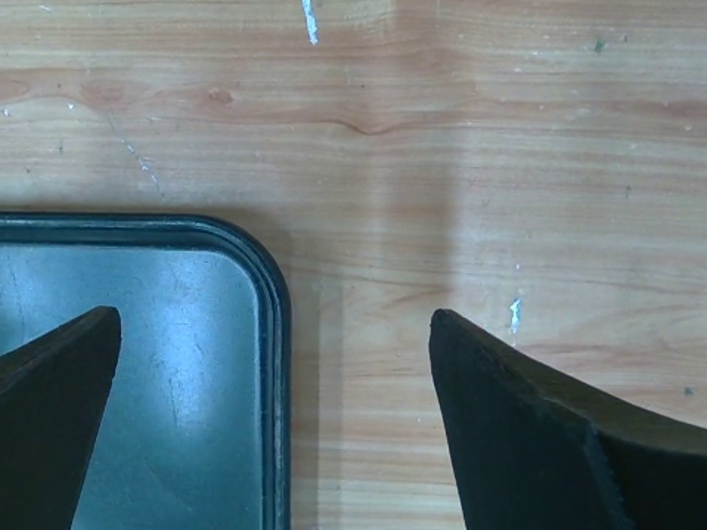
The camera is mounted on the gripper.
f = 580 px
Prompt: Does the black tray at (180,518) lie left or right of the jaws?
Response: left

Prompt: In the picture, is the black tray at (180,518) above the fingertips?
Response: no

